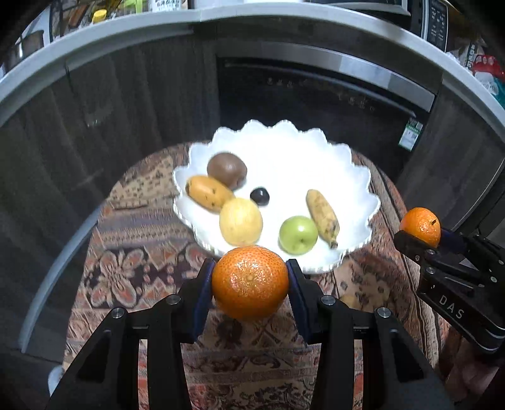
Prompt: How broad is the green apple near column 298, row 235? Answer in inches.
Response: I'd say 1.9 inches.

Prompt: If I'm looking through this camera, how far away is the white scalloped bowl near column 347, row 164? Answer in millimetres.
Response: Maybe 284 millimetres.

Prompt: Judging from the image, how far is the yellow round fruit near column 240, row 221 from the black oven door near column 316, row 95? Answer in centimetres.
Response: Roughly 40.0 centimetres in a straight line.

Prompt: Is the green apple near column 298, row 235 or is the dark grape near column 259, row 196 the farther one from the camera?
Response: That's the dark grape.

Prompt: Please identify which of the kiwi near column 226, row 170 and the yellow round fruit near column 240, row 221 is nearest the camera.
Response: Closer: the yellow round fruit

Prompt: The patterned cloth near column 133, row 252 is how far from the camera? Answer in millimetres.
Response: Maybe 242 millimetres.

